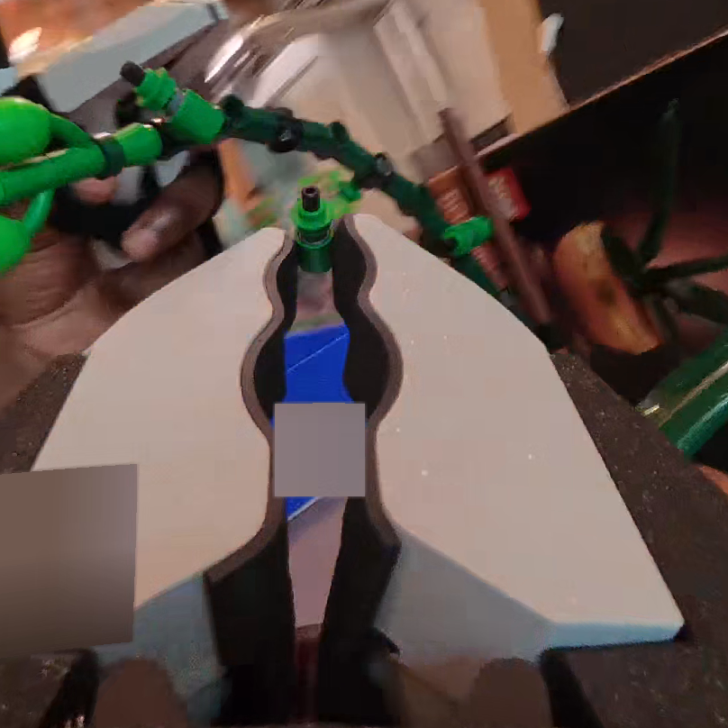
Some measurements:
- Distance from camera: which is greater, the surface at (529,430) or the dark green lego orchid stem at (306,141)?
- My answer is the dark green lego orchid stem at (306,141).
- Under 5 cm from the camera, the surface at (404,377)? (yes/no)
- no
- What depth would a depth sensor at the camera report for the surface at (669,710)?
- That's 6.2 cm.
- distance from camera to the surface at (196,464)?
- The camera is 7.9 cm from the surface at (196,464).
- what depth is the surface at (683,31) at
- That's 36.7 cm.
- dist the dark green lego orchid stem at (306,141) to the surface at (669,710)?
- 13.6 cm or so.
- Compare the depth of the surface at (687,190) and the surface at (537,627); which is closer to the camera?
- Going with the surface at (537,627).
